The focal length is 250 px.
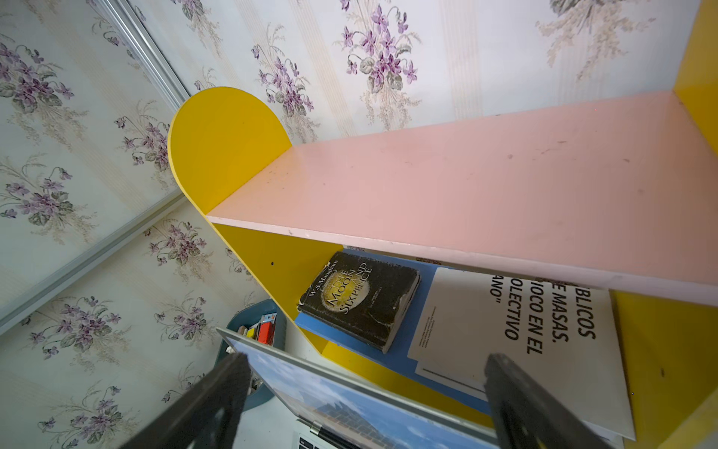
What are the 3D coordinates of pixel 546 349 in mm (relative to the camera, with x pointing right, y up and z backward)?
(217, -138, -295)

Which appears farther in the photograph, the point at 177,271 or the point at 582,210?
the point at 177,271

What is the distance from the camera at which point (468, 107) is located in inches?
13.89

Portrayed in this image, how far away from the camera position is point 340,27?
37.0cm

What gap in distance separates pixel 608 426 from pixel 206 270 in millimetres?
831

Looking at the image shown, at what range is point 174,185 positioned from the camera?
2.102 feet

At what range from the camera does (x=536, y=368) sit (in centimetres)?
28.5

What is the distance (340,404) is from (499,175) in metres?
0.230

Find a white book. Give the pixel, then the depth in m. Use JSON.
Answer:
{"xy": [516, 342], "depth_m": 0.312}

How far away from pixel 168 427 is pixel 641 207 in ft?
0.750

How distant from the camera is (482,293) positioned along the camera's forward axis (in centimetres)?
37.4

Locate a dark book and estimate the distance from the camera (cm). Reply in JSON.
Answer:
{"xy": [359, 297], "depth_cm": 48.1}

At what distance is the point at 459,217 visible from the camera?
18.6 centimetres

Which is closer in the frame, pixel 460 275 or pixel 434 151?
pixel 434 151

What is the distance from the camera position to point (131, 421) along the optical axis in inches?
23.93

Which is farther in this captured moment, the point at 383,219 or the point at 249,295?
the point at 249,295

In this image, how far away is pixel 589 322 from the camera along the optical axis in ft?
0.984

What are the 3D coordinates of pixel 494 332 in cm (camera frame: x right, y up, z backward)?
(17.4, -13.3, -32.9)

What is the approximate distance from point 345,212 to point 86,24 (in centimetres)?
69.5
